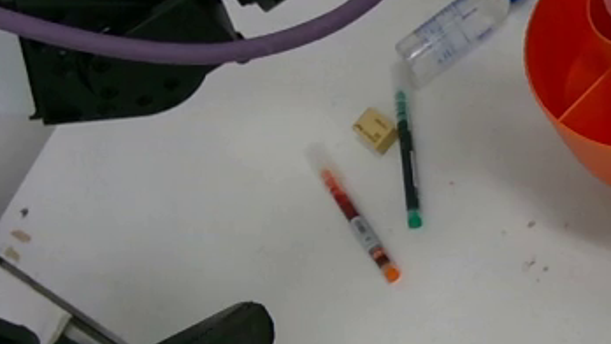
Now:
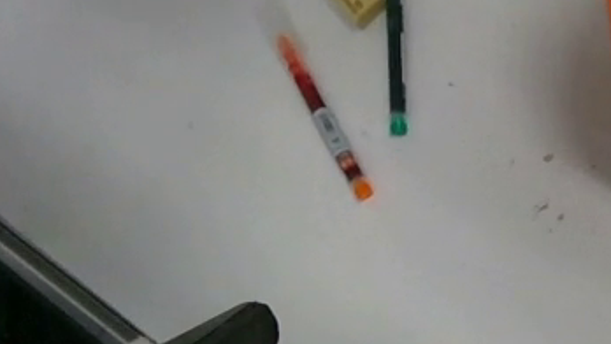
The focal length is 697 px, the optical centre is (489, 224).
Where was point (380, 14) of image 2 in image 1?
[395, 141]
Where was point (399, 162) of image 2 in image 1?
[418, 248]
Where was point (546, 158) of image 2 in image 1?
[529, 225]
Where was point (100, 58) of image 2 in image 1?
[195, 211]
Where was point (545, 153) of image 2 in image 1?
[528, 221]
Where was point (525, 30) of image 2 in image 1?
[503, 132]
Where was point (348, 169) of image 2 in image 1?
[378, 259]
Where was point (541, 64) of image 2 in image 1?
[518, 154]
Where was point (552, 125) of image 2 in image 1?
[531, 199]
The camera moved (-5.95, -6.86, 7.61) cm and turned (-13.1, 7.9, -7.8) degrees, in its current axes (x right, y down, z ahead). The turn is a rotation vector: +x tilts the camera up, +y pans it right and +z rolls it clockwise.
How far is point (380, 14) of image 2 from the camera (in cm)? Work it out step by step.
Same point in image 1: (395, 141)
Lens distortion: small
With the camera's turn undone = (395, 141) rotated by (13.1, -7.9, 7.8) degrees = (311, -53)
Disparity in x = 311 − 380 = -69 px
Pixels from centre = 311 − 489 = -178 px
Depth = (focal length × move right − pixels from centre × move ahead) ÷ disparity = (697 × (-5.95) − (-178) × 7.61) ÷ (-69) = (-4147.15 − (-1354.58)) ÷ (-69) = -2792.57 ÷ (-69) = 40.5 cm
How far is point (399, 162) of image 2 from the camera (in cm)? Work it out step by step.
Same point in image 1: (418, 248)
Lens distortion: small
With the camera's turn undone = (418, 248) rotated by (13.1, -7.9, 7.8) degrees = (325, 69)
Disparity in y = 69 − 162 = -93 px
Pixels from centre = 69 − 224 = -155 px
Depth = (focal length × move down − pixels from centre × move ahead) ÷ disparity = (697 × (-6.86) − (-155) × 7.61) ÷ (-93) = (-4781.42 − (-1179.55)) ÷ (-93) = -3601.87 ÷ (-93) = 38.7 cm
